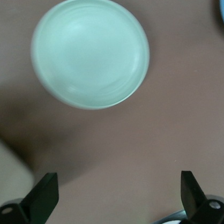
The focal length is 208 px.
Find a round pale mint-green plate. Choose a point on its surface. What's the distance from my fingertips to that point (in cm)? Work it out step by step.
Where the fingertips would meet: at (121, 176), depth ≈ 16.4 cm
Round pale mint-green plate: at (90, 52), depth ≈ 38.1 cm
Forward = object depth - fingertip depth = 38.1 - 16.4 = 21.7 cm
Right of the fingertips ≈ -7.0 cm
Down from the fingertips ≈ -14.5 cm
Straight-line distance = √(forward² + right² + down²) = √(21.7² + (-7.0)² + (-14.5)²) = 27.0 cm
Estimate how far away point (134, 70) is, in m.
0.400
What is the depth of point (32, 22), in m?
0.355
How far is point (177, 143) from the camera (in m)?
0.498
